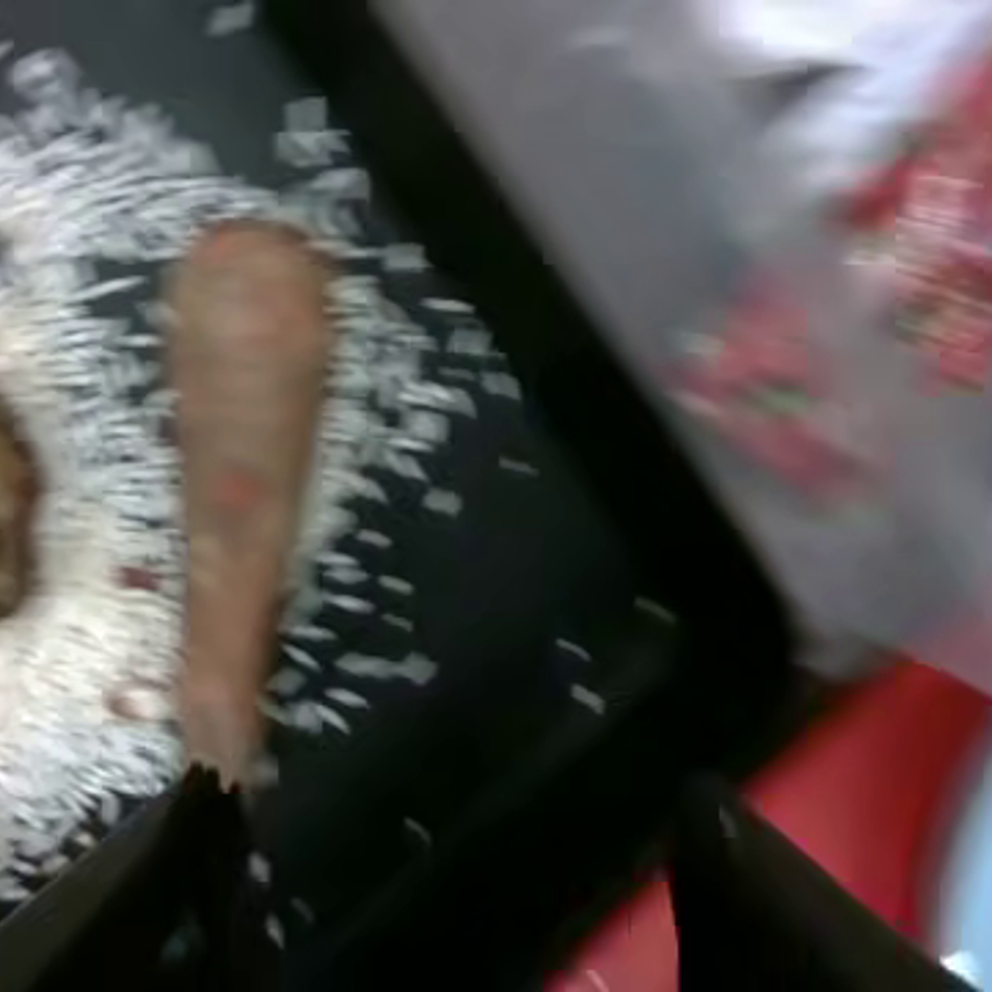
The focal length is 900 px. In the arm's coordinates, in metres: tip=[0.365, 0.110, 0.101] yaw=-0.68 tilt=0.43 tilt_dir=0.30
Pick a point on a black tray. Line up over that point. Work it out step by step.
Black tray: pixel (511, 635)
Where the gripper would land: (326, 597)
Gap right in the picture ≈ 0.044 m
Gap up in the picture ≈ -0.010 m
Picture right, in the arm's axes = (cos(yaw), sin(yaw)) = (cos(-0.68), sin(-0.68)) = (0.778, -0.629)
Picture up, in the arm's axes = (-sin(yaw), cos(yaw)) = (0.629, 0.778)
Move = gap right * picture right + gap up * picture up = 0.044 * (0.778, -0.629) + (-0.010) * (0.629, 0.778) = (0.028, -0.035) m
New position = tip + move = (0.365, 0.110) + (0.028, -0.035) = (0.393, 0.075) m
Length of the move = sqrt(0.028^2 + (-0.035)^2) = 0.045 m
Lined up before moving (within 0.02 m)? 0.045 >= 0.02, so no
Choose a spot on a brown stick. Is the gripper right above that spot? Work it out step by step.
Brown stick: pixel (249, 472)
Where the gripper would land: (326, 597)
Gap right in the picture ≈ -0.018 m
Gap up in the picture ≈ 0.030 m
Picture right, in the arm's axes = (cos(yaw), sin(yaw)) = (cos(-0.68), sin(-0.68)) = (0.778, -0.629)
Picture up, in the arm's axes = (-sin(yaw), cos(yaw)) = (0.629, 0.778)
Move = gap right * picture right + gap up * picture up = -0.018 * (0.778, -0.629) + 0.030 * (0.629, 0.778) = (0.005, 0.035) m
New position = tip + move = (0.365, 0.110) + (0.005, 0.035) = (0.370, 0.145) m
Length of the move = sqrt(0.005^2 + 0.035^2) = 0.035 m
Lined up (within 0.02 m)? 0.035 >= 0.02, so no
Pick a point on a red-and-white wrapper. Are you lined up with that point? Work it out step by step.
Red-and-white wrapper: pixel (952, 224)
Where the gripper would land: (326, 597)
Gap right in the picture ≈ 0.139 m
Gap up in the picture ≈ 0.088 m
Picture right, in the arm's axes = (cos(yaw), sin(yaw)) = (cos(-0.68), sin(-0.68)) = (0.778, -0.629)
Picture up, in the arm's axes = (-sin(yaw), cos(yaw)) = (0.629, 0.778)
Move = gap right * picture right + gap up * picture up = 0.139 * (0.778, -0.629) + 0.088 * (0.629, 0.778) = (0.163, -0.019) m
New position = tip + move = (0.365, 0.110) + (0.163, -0.019) = (0.528, 0.091) m
Length of the move = sqrt(0.163^2 + (-0.019)^2) = 0.164 m
Lined up (within 0.02 m)? 0.164 >= 0.02, so no
